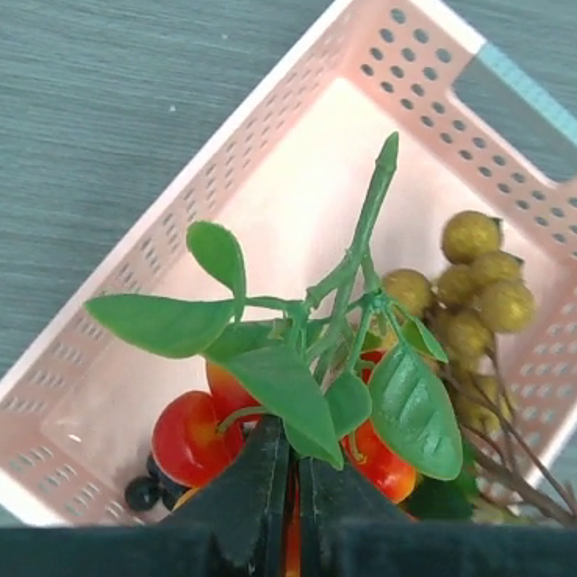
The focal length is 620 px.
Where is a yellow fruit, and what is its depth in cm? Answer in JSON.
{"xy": [474, 235], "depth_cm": 27.7}
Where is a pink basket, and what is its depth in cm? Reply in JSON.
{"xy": [53, 443], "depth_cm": 31.7}
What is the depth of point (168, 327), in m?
0.12
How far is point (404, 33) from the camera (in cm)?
30.2
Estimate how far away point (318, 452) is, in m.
0.11
